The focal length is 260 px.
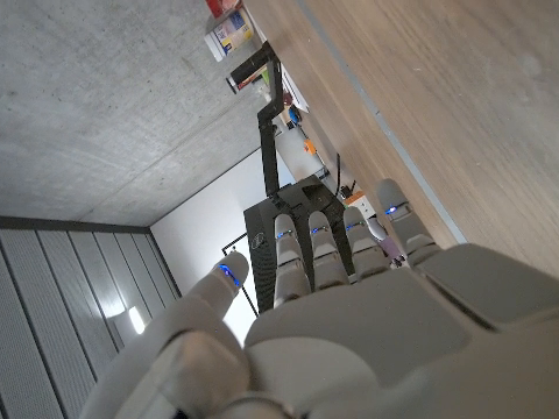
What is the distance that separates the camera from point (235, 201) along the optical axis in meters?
2.288

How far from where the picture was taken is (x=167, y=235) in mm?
2358

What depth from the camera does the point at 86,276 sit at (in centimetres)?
158.2

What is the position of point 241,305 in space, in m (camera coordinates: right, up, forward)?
(-0.323, -0.751, 2.148)

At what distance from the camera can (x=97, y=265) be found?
1.694 metres

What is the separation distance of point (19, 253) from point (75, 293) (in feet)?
1.084

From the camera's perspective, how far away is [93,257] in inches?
67.21

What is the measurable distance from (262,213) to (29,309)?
48.92 inches

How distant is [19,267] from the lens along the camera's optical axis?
1.289 m

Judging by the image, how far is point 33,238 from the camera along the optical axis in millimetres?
1428

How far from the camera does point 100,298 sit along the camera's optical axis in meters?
1.584

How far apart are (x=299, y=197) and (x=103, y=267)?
152.7 cm

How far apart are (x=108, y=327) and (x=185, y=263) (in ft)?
2.708

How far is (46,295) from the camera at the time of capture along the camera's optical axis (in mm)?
1322

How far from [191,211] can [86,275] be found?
3.084 ft

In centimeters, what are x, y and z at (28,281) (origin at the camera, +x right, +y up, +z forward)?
(-129.0, -33.9, 128.6)

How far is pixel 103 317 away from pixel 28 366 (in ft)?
1.416

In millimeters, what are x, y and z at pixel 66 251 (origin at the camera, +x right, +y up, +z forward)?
(-1315, -243, 1561)
